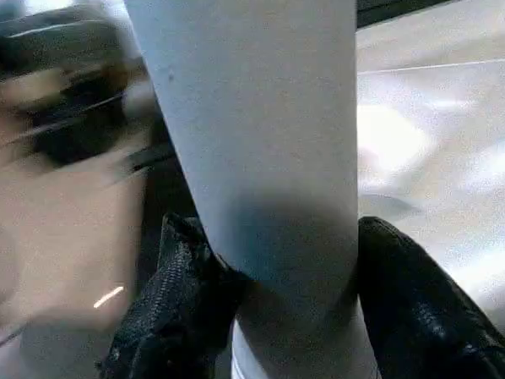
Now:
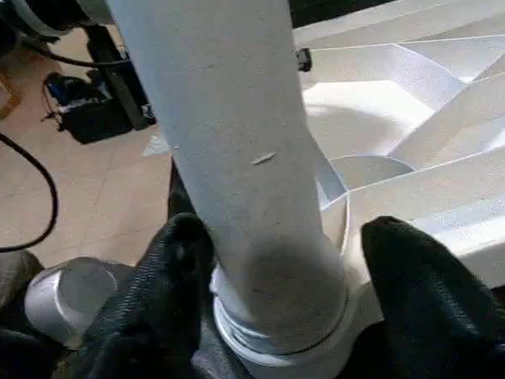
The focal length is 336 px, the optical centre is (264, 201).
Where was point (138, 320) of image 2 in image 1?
on the gripper
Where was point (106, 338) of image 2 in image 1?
on the gripper
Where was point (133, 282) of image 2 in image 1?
on the gripper
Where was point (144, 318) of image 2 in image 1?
on the gripper
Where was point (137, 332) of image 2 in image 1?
on the gripper
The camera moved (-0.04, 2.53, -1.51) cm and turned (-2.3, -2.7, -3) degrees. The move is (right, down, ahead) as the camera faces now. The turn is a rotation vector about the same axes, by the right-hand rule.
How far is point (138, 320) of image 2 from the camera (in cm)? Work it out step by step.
Same point in image 1: it moves with the camera, so can't triangulate
Estimated depth ≈ 6.3 cm
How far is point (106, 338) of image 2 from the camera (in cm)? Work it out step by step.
Same point in image 1: it moves with the camera, so can't triangulate
Estimated depth ≈ 5.9 cm
